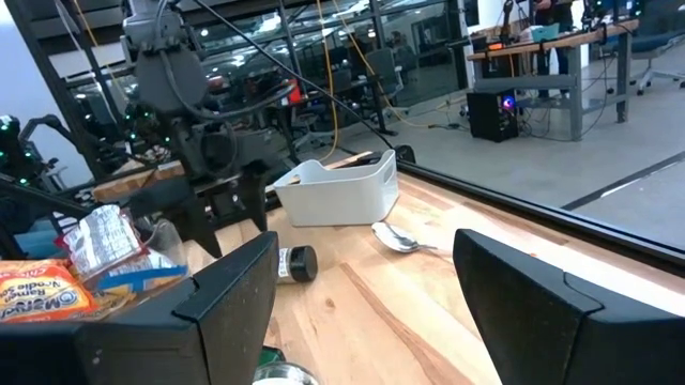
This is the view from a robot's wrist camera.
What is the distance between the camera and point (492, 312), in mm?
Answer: 88mm
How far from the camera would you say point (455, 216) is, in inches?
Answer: 20.1in
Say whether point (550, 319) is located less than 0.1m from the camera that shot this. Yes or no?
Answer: Yes
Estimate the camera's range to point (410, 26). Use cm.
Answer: 476.8cm
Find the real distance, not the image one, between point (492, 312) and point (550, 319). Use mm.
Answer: 20mm
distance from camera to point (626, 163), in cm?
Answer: 236.1cm
